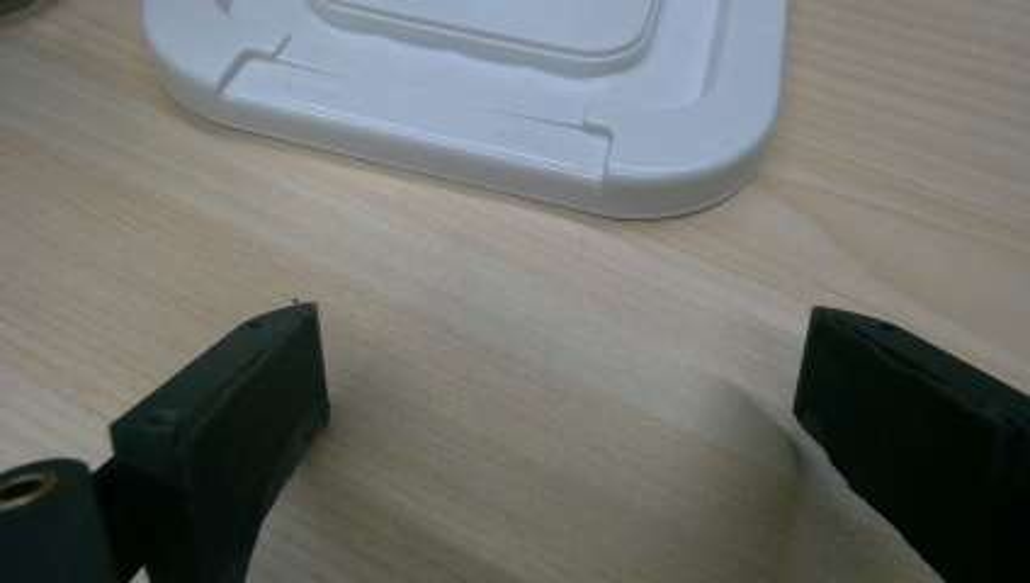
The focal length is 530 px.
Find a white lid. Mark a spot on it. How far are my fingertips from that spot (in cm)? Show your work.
Where the fingertips would meet: pixel (555, 321), depth: about 11.2 cm
White lid: pixel (591, 105), depth: about 12.4 cm
Ahead = object depth - fingertip depth = 12.4 - 11.2 = 1.2 cm
Right of the fingertips: about 0.9 cm
Down from the fingertips: about -5.0 cm
Straight-line distance = sqrt(ahead^2 + right^2 + down^2) = sqrt(1.2^2 + 0.9^2 + (-5.0)^2) = 5.2 cm
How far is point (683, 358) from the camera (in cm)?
10.7
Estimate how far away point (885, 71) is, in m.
0.15
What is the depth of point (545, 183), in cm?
12.0
